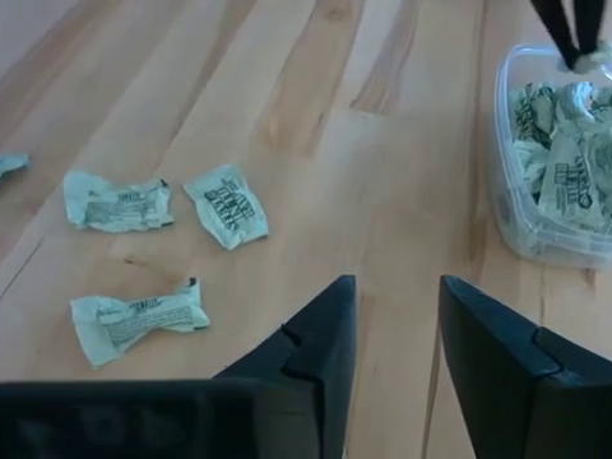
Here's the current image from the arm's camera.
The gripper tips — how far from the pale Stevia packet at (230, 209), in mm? Roughly 148 millimeters.
